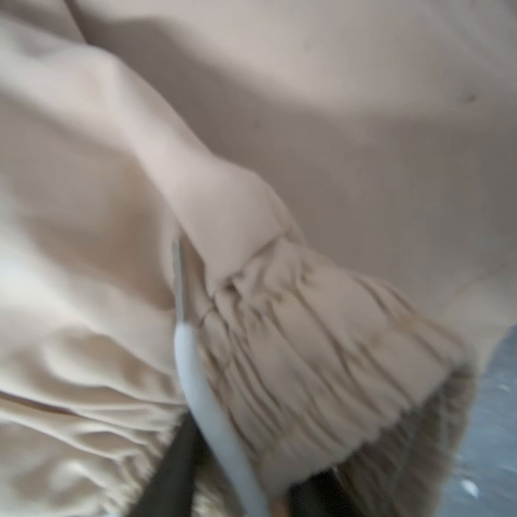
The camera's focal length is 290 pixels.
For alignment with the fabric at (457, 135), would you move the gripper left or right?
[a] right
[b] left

a

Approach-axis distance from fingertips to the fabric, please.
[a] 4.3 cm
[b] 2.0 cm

a

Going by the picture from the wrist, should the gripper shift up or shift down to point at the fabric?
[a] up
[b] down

a

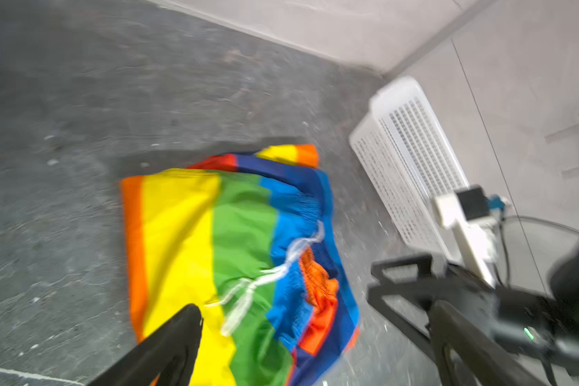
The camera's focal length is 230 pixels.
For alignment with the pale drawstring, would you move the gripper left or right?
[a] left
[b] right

a

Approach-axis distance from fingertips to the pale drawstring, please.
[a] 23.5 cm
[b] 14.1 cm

b

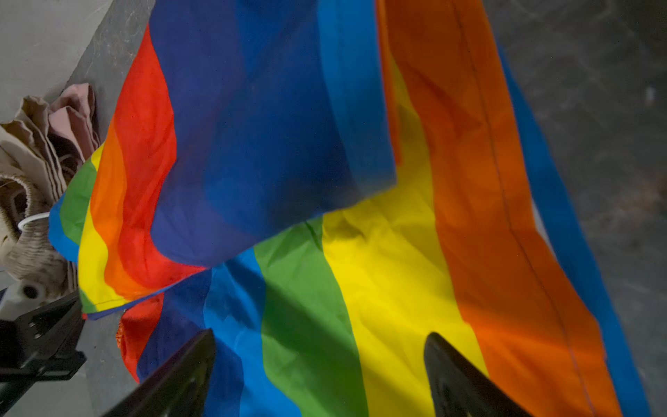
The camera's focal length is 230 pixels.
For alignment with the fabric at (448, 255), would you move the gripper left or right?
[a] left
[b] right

b

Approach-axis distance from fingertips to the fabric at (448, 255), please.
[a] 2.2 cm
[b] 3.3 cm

b

